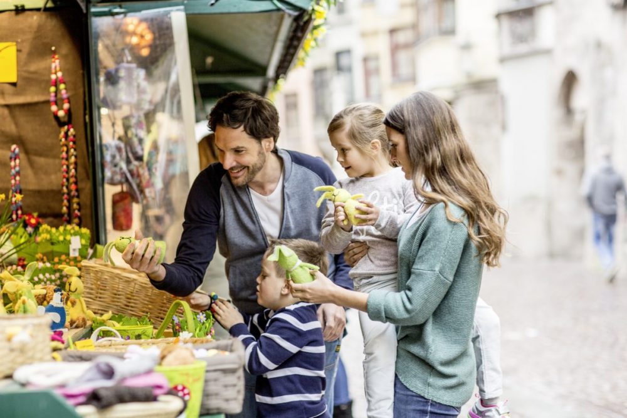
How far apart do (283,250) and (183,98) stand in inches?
86.3

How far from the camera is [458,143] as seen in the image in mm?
2777

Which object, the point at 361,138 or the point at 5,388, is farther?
the point at 361,138

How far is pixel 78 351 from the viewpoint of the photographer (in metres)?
2.24

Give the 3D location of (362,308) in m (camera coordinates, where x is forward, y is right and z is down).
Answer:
(2.68, 0.16, 0.33)

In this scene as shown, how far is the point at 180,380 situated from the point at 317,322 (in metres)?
1.10

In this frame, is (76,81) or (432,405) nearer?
(432,405)

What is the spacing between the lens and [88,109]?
432 centimetres

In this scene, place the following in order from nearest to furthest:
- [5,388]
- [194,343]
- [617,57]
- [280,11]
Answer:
[5,388] → [194,343] → [280,11] → [617,57]

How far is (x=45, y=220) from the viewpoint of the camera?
4.31 m

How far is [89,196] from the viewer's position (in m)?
4.40

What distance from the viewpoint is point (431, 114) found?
9.03ft

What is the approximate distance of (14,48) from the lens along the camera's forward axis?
13.3 ft

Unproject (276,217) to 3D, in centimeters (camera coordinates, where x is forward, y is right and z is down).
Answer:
(348, -16, 4)

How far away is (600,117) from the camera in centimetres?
1609

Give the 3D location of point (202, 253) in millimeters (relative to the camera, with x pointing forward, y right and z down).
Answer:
(3354, -469, 188)

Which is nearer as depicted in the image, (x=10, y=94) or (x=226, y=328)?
(x=226, y=328)

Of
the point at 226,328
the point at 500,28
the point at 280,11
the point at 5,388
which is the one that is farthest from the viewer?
the point at 500,28

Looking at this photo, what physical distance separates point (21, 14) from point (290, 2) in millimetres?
1486

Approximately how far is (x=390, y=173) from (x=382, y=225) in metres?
0.45

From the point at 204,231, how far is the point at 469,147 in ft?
3.97

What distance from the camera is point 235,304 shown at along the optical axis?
3.54 meters

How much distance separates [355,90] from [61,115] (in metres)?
29.4
